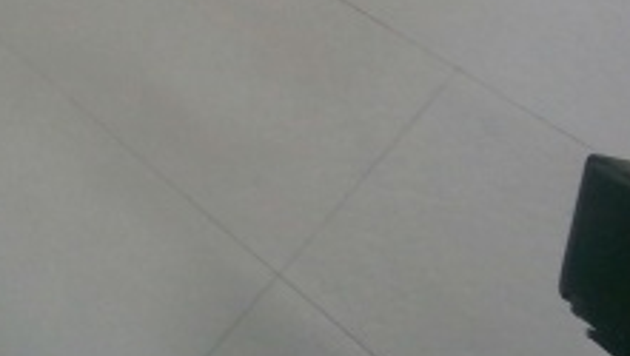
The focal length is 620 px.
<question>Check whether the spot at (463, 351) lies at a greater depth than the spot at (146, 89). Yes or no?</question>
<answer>No.</answer>
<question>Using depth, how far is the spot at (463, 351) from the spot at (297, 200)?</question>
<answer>I get 2.5in.</answer>
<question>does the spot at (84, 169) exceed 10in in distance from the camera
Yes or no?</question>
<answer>No.</answer>
